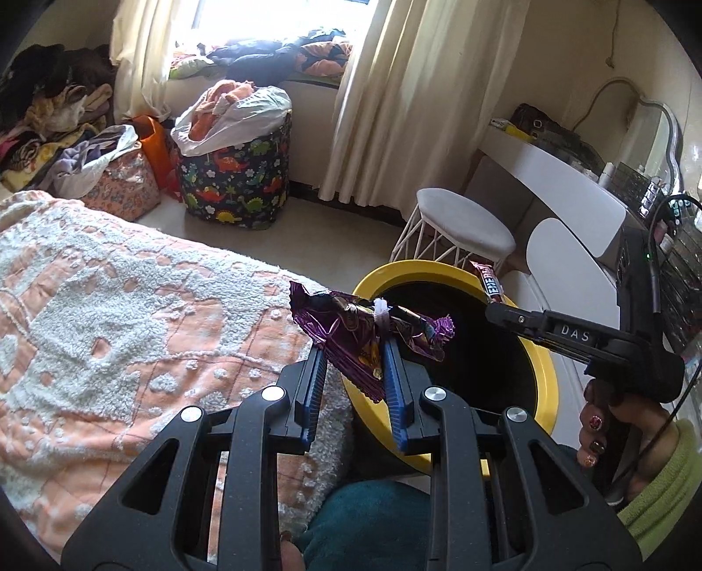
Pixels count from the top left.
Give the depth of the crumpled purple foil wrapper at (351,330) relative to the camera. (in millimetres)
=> 112 mm
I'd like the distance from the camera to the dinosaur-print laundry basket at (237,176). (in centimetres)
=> 92.5 cm
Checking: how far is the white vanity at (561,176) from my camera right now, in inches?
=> 21.2 in
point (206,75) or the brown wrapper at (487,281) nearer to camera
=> the brown wrapper at (487,281)
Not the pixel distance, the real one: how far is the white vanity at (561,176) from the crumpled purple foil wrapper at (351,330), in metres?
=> 0.788 m
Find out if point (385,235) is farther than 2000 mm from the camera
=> no
